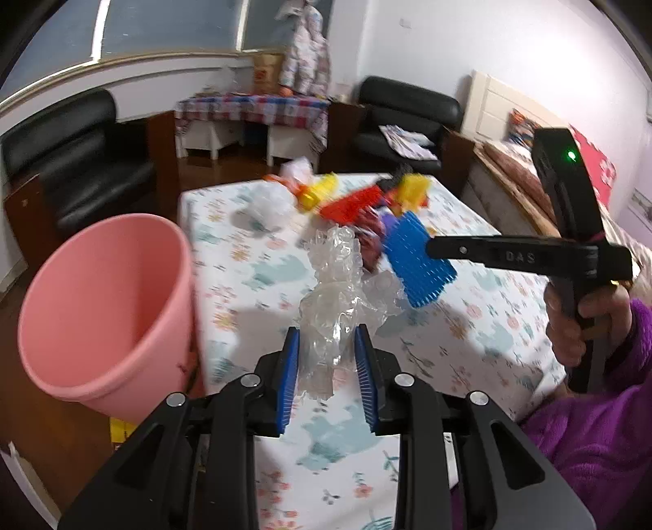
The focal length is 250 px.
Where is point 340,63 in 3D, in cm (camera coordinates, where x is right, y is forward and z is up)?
(10.5, 148.3, 160.7)

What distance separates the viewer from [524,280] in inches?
11.90

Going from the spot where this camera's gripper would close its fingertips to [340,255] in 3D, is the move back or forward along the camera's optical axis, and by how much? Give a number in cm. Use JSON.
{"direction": "forward", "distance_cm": 1.9}

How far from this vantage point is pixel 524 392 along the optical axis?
0.544 ft

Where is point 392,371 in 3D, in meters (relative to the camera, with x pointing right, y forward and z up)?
(0.024, 0.084, -0.037)

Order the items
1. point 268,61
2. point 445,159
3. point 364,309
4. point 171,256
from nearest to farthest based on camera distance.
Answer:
point 364,309, point 171,256, point 445,159, point 268,61

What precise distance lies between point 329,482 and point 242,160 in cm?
203.0

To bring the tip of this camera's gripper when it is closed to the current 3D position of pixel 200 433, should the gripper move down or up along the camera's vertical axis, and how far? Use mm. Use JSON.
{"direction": "down", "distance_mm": 17}

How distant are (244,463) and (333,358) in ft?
0.217

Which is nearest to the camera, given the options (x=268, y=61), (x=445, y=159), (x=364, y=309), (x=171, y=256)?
(x=364, y=309)

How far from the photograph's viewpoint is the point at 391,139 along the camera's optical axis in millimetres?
1325

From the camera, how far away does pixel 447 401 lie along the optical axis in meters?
0.069

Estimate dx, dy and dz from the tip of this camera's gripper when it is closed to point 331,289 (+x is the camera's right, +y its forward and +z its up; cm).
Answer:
(0.3, 0.1, 2.4)

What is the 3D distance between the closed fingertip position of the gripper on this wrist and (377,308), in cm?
3.2

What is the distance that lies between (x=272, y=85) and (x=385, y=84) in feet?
2.846

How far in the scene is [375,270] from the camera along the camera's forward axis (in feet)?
0.887

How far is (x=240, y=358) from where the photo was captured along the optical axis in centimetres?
17.3

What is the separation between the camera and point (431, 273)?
0.203m

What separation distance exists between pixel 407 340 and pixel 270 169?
1713mm

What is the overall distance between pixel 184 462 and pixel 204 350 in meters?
0.132

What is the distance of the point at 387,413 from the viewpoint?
0.066 metres

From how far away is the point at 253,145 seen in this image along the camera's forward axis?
2.074 metres

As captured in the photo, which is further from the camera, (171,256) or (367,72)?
(367,72)

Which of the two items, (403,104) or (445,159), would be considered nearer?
(445,159)

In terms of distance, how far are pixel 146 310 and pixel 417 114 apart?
77.58 inches

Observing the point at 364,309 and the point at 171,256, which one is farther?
the point at 171,256

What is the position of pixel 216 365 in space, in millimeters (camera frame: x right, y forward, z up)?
(-80, 160, -70)
